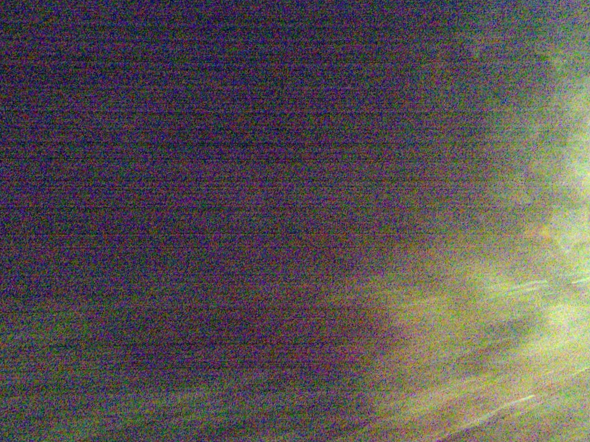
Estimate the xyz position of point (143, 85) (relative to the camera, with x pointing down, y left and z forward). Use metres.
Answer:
(-1.92, 2.22, 8.49)

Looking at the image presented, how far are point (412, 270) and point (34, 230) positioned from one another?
139 inches

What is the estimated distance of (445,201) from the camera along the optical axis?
834 cm

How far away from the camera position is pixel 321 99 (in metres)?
8.83

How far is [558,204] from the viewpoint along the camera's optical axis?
35.3 feet

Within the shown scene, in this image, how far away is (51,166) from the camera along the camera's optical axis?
5849 millimetres

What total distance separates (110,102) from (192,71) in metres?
3.22

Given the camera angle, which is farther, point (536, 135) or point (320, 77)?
point (536, 135)

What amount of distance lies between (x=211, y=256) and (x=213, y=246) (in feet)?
0.36

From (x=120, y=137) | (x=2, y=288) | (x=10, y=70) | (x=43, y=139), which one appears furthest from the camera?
(x=10, y=70)

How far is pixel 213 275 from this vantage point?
5137mm

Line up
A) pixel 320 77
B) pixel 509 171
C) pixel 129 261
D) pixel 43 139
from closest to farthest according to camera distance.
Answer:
pixel 129 261 < pixel 43 139 < pixel 320 77 < pixel 509 171

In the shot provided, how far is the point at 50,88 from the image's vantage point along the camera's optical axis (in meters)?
7.58

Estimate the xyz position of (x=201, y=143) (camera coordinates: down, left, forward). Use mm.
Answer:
(-900, 1137, 7029)

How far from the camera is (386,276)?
5.49m

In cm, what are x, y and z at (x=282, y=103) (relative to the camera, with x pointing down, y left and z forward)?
(-165, 18, 842)

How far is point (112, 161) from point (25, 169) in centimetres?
94

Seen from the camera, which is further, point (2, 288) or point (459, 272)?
point (459, 272)

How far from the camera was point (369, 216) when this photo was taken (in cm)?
678

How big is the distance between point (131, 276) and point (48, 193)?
5.55 ft

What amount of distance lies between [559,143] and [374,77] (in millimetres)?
5739

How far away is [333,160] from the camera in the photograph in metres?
8.47
